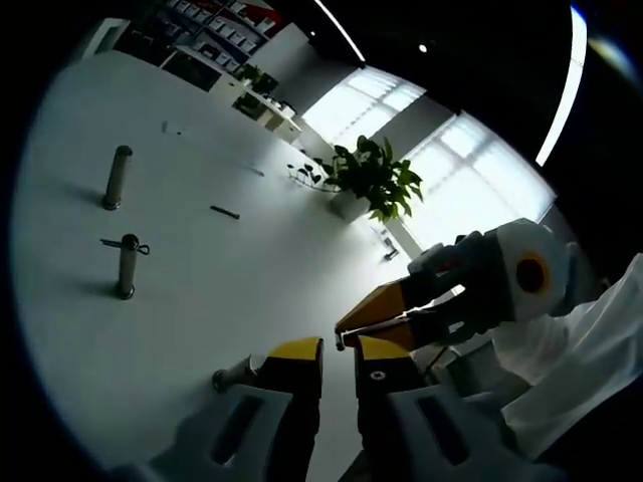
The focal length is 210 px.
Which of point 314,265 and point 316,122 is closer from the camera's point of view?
point 314,265

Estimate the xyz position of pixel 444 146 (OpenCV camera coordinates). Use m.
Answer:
(1.440, -1.300, 2.308)

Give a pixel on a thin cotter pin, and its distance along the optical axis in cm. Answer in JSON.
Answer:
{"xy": [340, 341], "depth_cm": 12.5}

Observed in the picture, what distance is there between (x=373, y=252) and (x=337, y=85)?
4.106 meters

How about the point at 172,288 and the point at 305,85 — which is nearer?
the point at 172,288

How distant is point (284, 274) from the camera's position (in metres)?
0.314

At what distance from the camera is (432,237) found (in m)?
2.289

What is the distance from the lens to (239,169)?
1.396 ft

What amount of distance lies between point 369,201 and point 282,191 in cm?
37.5

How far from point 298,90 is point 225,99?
263.1cm

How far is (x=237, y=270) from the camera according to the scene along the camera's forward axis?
0.241 m

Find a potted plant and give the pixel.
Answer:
(374, 180)

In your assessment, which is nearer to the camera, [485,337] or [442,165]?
[485,337]

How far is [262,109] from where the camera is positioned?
3.114 metres

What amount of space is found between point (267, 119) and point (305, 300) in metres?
3.590

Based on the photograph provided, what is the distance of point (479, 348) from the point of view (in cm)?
141.3

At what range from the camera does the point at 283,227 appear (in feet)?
1.353

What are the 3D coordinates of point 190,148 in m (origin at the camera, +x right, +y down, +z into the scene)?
(-0.281, -0.189, 0.312)

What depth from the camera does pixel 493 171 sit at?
1953 mm
